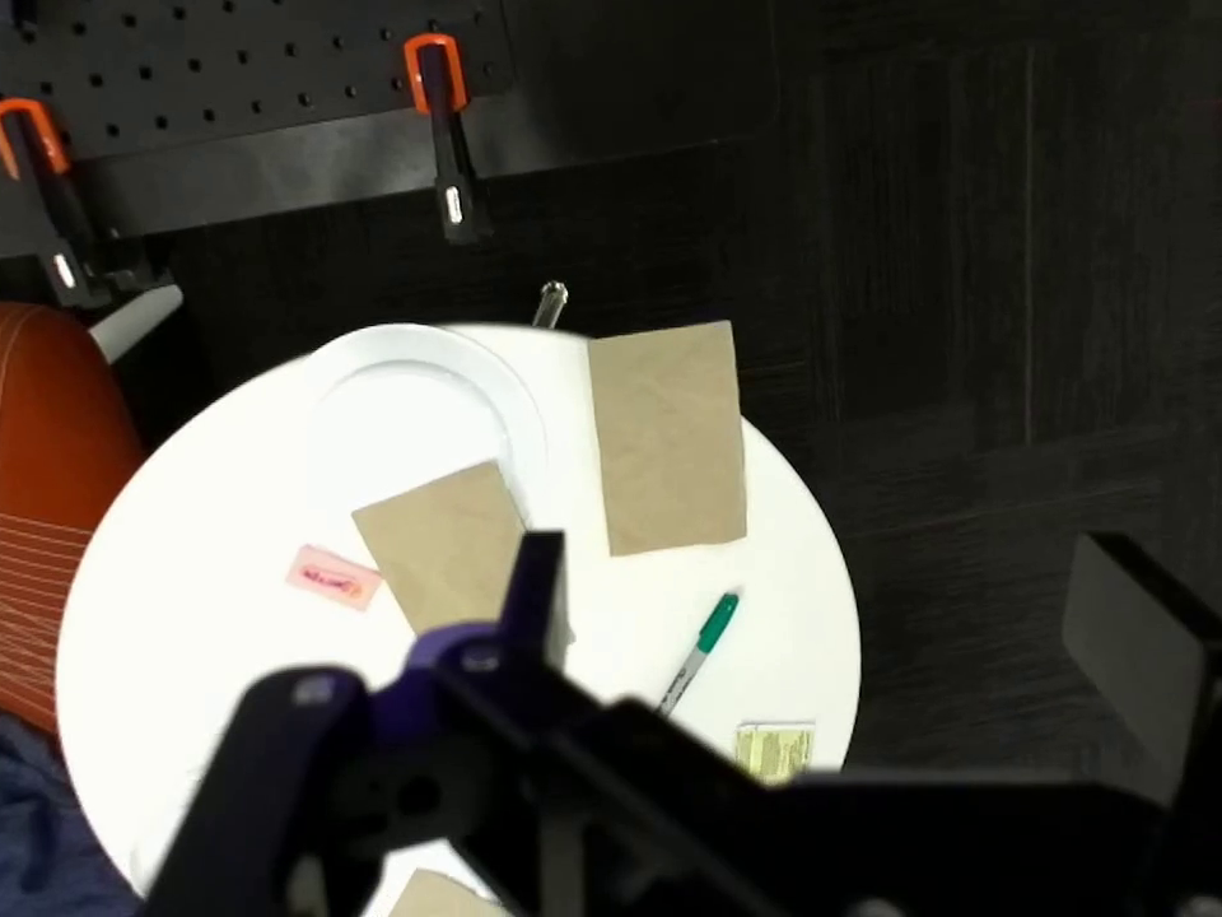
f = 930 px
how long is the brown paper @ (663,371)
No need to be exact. 6 inches.
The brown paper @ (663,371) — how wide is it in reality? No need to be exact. 4 inches.
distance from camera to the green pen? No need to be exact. 28 inches.
